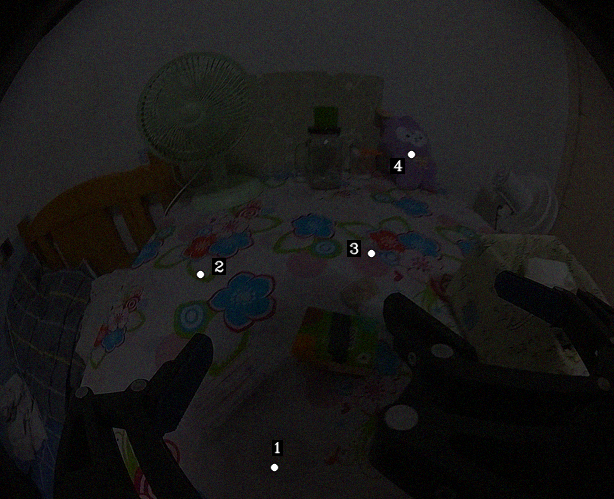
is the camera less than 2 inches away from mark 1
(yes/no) No
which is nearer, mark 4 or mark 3 Mark 3
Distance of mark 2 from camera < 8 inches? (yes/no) No
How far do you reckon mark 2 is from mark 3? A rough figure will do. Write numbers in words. Ten inches
